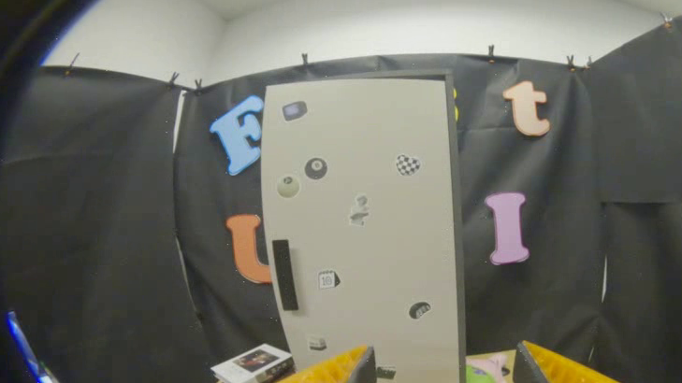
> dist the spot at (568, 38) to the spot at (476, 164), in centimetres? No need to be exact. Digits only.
108
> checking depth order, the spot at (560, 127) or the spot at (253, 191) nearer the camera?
spot at (560, 127)
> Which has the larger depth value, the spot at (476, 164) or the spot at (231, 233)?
spot at (231, 233)
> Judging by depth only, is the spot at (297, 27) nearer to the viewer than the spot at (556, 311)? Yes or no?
No
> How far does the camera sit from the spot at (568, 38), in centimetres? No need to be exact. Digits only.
116
